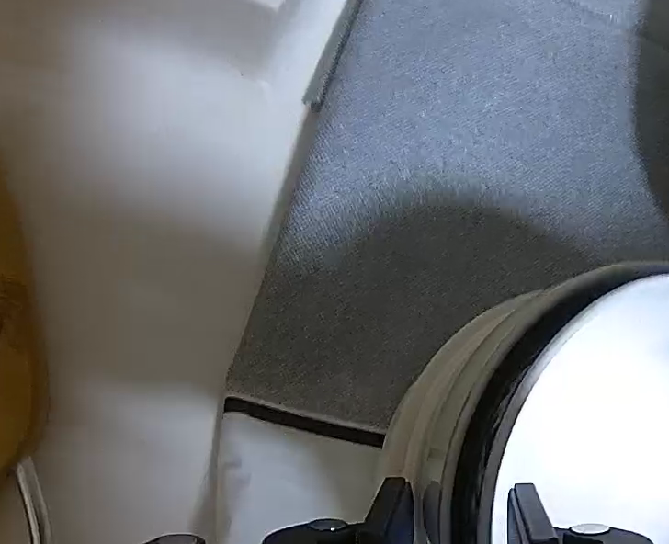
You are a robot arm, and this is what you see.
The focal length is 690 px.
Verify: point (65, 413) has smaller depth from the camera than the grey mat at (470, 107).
yes
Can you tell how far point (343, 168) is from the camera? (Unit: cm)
24.3 cm
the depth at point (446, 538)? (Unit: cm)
13.7 cm
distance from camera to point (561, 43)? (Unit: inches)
10.7 in
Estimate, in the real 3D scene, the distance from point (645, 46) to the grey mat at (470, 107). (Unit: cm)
9.9 cm
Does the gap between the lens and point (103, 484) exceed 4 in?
yes
